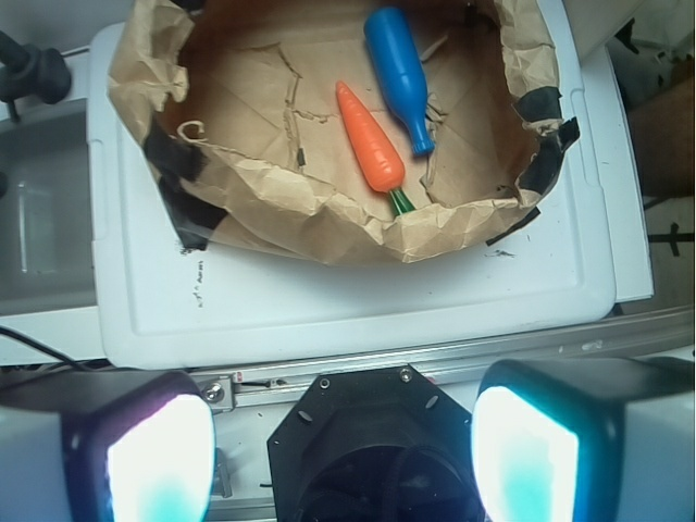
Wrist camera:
The camera sees the surface at x=153, y=363 at a depth of 282 mm.
The Euclidean distance from the surface at x=405, y=297 to the surface at x=432, y=170 measures 102 mm.
The distance between the lens and the surface at x=624, y=156 is 282 mm.
In camera coordinates, the surface at x=95, y=263 has a depth of 289 mm.
The distance from the surface at x=153, y=363 to the surface at x=95, y=263 is 97 mm.
Straight-line distance, the surface at x=437, y=38 to the surface at x=624, y=156: 186 mm.
From the lens, the surface at x=432, y=170 is about 281 mm away.
